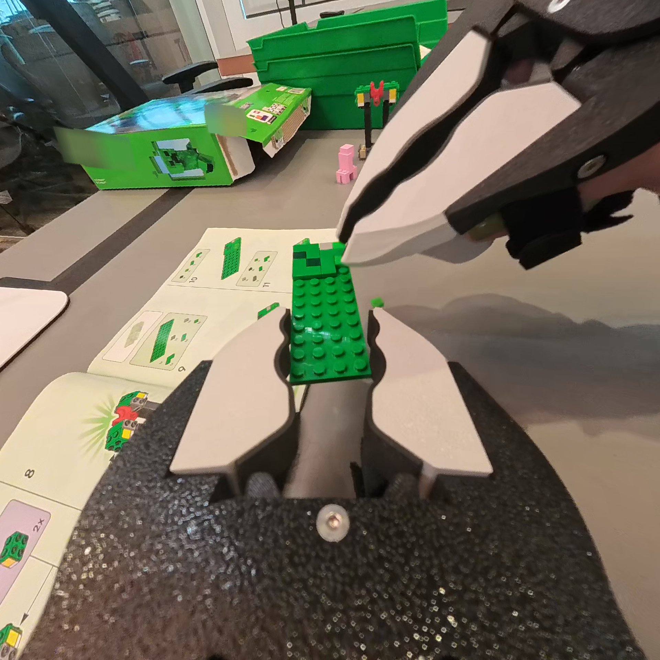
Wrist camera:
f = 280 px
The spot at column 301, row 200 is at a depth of 36 centimeters.
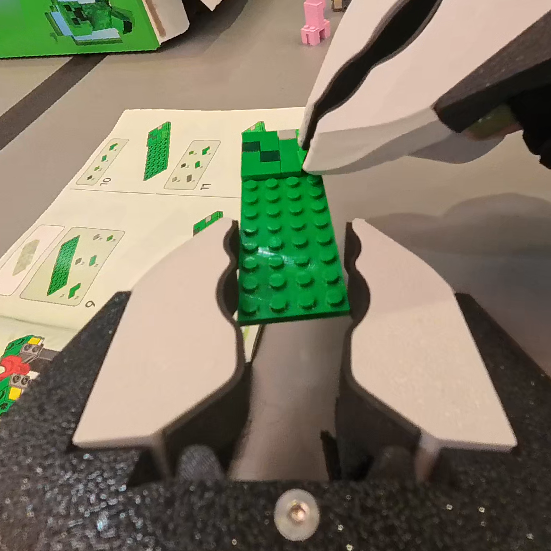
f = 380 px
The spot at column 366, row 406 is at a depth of 7 centimeters.
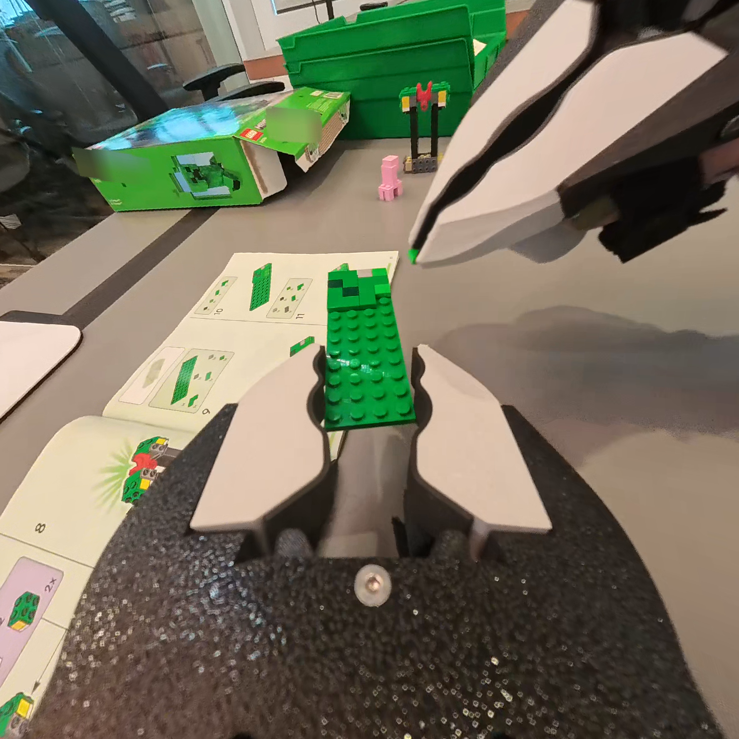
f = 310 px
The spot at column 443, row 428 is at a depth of 8 centimeters.
